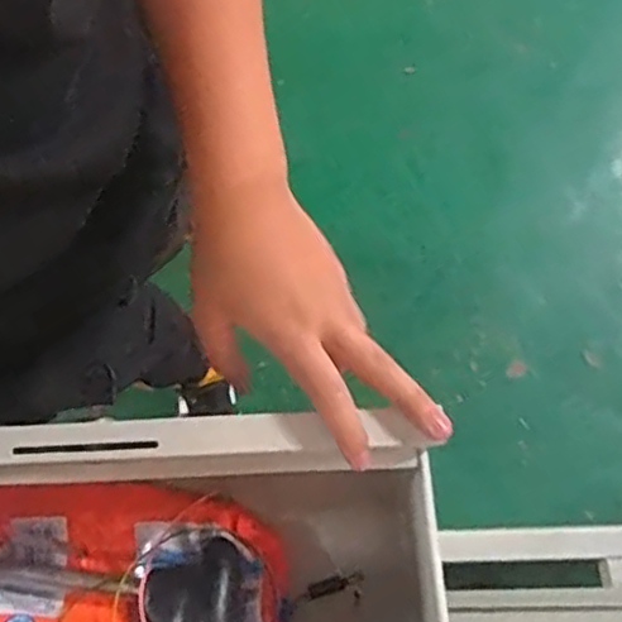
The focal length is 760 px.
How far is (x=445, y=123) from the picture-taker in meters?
1.444

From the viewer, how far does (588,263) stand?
143.9cm

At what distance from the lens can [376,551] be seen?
1.792ft

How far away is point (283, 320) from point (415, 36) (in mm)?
1197

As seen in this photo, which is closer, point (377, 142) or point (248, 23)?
point (248, 23)

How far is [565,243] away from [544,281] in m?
0.084

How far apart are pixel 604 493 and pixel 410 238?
0.504 metres

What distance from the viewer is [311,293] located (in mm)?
433

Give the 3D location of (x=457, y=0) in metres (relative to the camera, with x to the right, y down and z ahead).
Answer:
(0.289, -0.623, 1.505)

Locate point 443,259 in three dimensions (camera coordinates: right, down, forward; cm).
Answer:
(22.9, -9.9, 141.4)

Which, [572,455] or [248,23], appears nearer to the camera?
[248,23]

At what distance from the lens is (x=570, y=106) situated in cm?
146.9

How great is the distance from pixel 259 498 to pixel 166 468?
0.381 ft

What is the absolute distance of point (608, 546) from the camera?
1.231m

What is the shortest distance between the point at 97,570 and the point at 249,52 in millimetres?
353

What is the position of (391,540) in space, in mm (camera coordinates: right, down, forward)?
(49, 149, 548)

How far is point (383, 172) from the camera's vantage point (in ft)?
4.685

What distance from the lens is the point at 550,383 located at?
139.1 cm

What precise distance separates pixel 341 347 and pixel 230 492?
169 millimetres

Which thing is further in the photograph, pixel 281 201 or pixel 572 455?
pixel 572 455

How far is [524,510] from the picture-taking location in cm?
132.6
